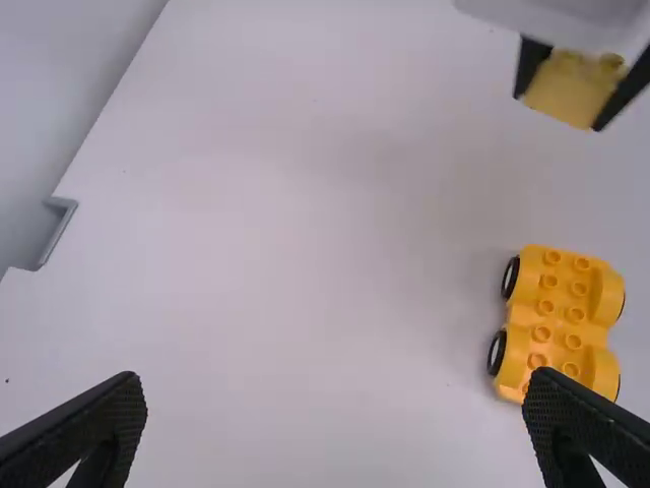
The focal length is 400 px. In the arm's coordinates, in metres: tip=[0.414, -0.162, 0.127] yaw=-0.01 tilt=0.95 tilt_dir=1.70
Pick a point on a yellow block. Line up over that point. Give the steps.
Yellow block: at (572, 85)
Spot straight below the gripper: (387, 427)
Error right in the picture ≈ 0.098 m
Error up in the picture ≈ 0.127 m
Picture right, in the arm's axes = (cos(yaw), sin(yaw)) = (cos(-0.01), sin(-0.01)) = (1.000, -0.010)
Picture up, in the arm's axes = (-sin(yaw), cos(yaw)) = (0.010, 1.000)
Move = error right × picture right + error up × picture up = 0.098 × (1.000, -0.010) + 0.127 × (0.010, 1.000) = (0.099, 0.126) m
New position = tip + move = (0.414, -0.162) + (0.099, 0.126) = (0.513, -0.036) m
Length of the move = √(0.099² + 0.126²) = 0.160 m
Lined up to begin with (within 0.02 m)? 0.160 ≥ 0.02, so no
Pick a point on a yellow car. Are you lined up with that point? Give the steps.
Yellow car: at (563, 295)
Spot straight below the gripper: (387, 427)
Error right in the picture ≈ 0.108 m
Error up in the picture ≈ 0.068 m
Picture right, in the arm's axes = (cos(yaw), sin(yaw)) = (cos(-0.01), sin(-0.01)) = (1.000, -0.010)
Picture up, in the arm's axes = (-sin(yaw), cos(yaw)) = (0.010, 1.000)
Move = error right × picture right + error up × picture up = 0.108 × (1.000, -0.010) + 0.068 × (0.010, 1.000) = (0.109, 0.067) m
New position = tip + move = (0.414, -0.162) + (0.109, 0.067) = (0.523, -0.095) m
Length of the move = √(0.109² + 0.067²) = 0.128 m
Lined up (within 0.02 m)? 0.128 ≥ 0.02, so no
